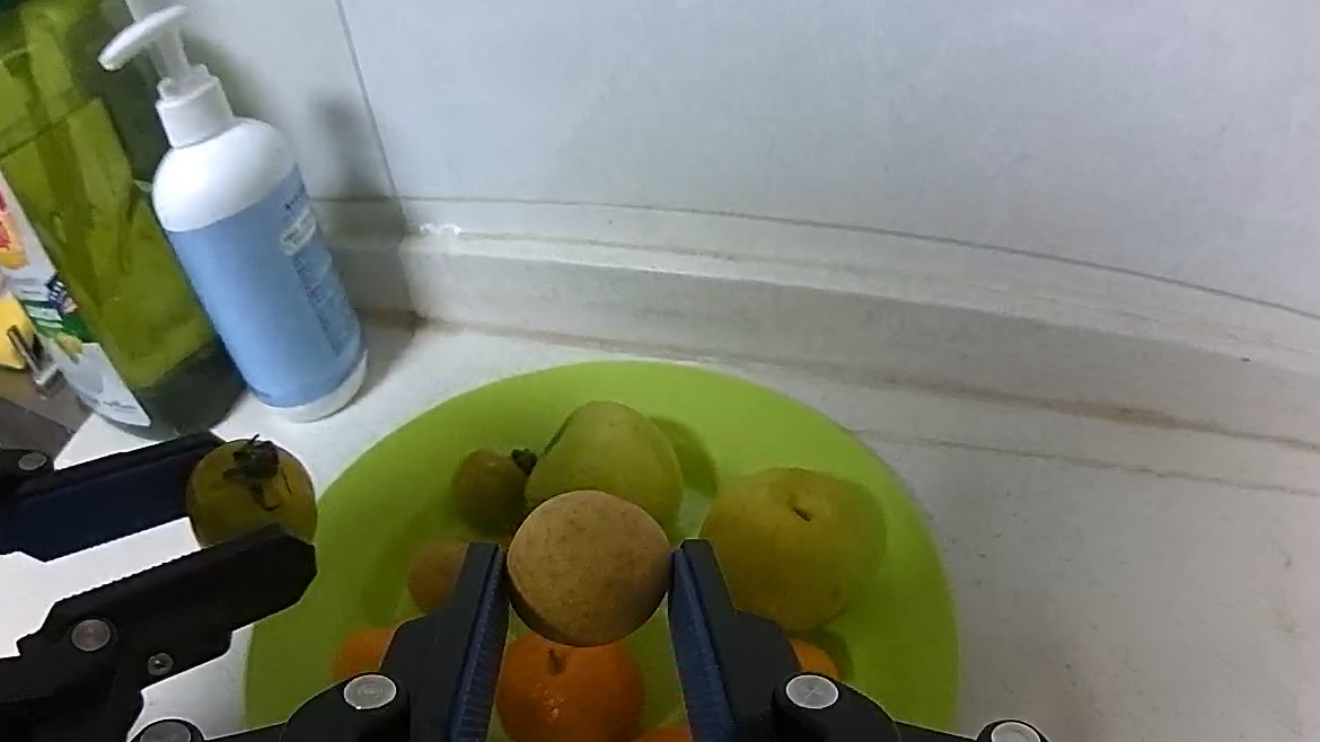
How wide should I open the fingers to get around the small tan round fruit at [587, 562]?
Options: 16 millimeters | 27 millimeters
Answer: 27 millimeters
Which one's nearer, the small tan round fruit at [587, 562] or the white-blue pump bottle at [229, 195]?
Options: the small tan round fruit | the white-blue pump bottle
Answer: the small tan round fruit
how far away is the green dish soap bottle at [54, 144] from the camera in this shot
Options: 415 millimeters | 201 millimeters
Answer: 201 millimeters
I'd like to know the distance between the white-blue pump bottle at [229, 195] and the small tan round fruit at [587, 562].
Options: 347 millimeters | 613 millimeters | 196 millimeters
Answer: 196 millimeters
